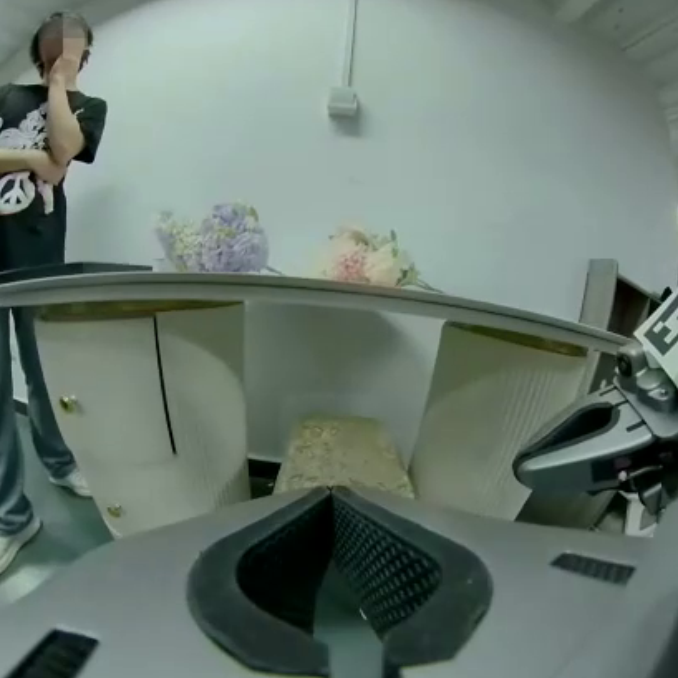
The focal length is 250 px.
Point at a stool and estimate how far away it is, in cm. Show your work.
Position in the image: (340, 453)
Endpoints: (286, 454), (402, 457)
Apparent size = √((402 - 286)² + (457 - 454)²) = 116 px
True size ≈ 24.4 cm
Depth = focal length × true size / apparent size = 250 × 24.4 / 116 = 52.6 cm
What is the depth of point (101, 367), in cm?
25.8
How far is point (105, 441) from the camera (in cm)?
28.6
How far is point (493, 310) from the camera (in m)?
0.239
